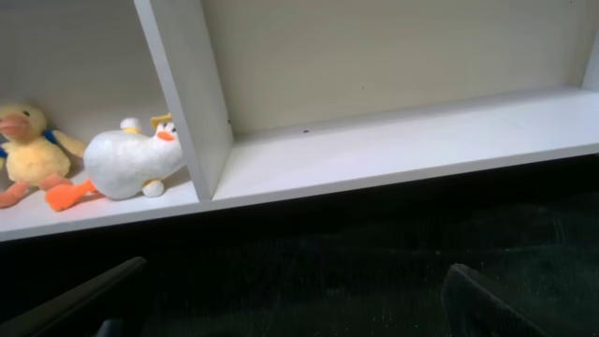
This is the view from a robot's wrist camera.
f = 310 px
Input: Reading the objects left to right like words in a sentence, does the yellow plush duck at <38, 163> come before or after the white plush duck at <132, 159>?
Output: before
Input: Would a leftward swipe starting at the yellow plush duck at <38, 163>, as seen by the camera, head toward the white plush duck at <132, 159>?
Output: no
